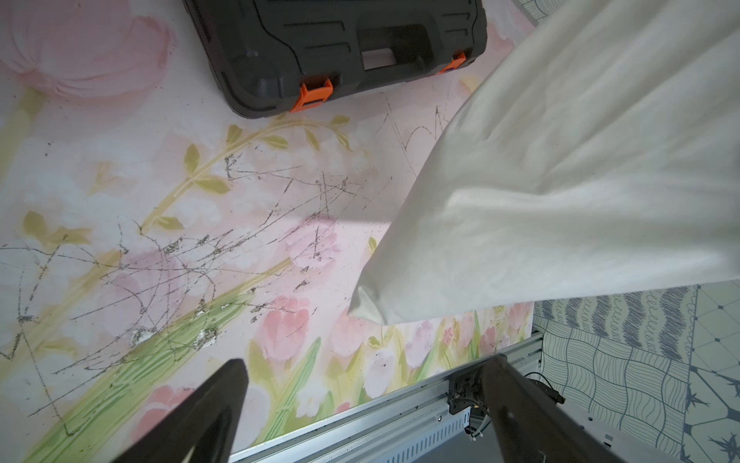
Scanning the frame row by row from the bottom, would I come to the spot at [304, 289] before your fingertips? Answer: no
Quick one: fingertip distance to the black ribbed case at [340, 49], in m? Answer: 0.253 metres
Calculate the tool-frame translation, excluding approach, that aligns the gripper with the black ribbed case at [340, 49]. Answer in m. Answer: left: 0.023 metres, then up: 0.116 metres
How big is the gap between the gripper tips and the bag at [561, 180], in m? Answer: 0.144 metres
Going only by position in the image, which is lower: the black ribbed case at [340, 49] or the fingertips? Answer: the fingertips
